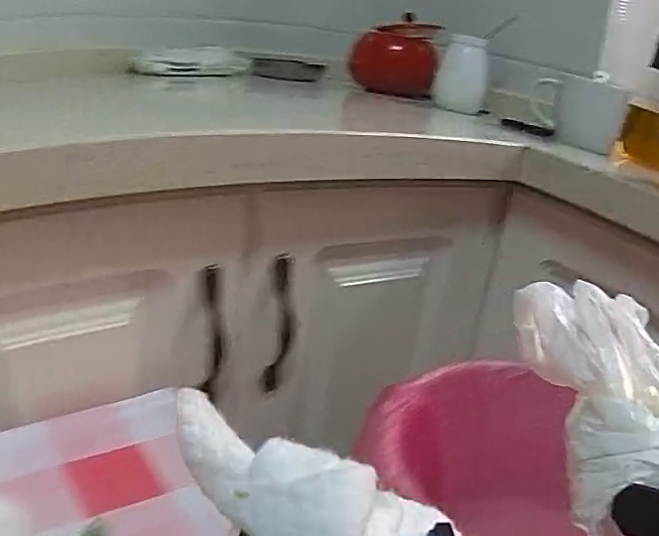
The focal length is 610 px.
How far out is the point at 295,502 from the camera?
0.335 ft

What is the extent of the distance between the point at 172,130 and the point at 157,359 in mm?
183

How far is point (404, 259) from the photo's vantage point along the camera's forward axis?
1.941ft

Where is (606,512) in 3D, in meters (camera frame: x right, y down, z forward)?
(0.096, 0.081, 0.183)

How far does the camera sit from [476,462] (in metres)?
0.441

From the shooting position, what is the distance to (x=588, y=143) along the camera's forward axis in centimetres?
67.6

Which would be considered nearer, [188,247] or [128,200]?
[128,200]

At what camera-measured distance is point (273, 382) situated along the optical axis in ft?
1.778

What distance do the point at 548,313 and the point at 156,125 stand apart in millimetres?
291

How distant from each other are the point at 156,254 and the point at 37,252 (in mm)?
89

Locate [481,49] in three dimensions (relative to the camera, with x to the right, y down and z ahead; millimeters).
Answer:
(201, -306, 783)

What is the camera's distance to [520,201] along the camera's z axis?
61.8 cm

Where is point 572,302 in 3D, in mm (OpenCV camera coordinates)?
(94, 11, 225)

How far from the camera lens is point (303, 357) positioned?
0.557 m

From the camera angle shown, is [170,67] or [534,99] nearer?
[534,99]

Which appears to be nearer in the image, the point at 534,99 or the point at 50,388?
the point at 50,388

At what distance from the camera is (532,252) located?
61.3 cm

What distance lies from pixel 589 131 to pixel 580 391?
1.807ft

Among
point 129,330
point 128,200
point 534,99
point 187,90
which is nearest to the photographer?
point 128,200

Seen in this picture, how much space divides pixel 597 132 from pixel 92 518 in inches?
25.76

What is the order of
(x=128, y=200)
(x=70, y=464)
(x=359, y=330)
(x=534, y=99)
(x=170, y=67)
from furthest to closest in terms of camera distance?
1. (x=170, y=67)
2. (x=534, y=99)
3. (x=359, y=330)
4. (x=128, y=200)
5. (x=70, y=464)

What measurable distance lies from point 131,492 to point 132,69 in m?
0.710

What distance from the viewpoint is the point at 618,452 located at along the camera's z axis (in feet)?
0.610
